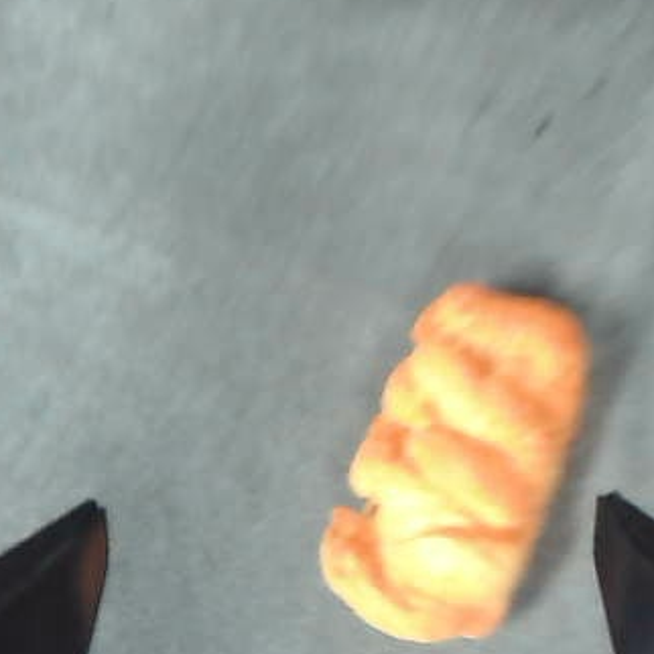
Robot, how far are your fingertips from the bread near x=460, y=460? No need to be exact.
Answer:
Close to 0.14 metres.
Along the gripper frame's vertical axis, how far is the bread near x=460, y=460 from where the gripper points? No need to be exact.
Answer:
It's 0.06 metres down in the gripper's frame.
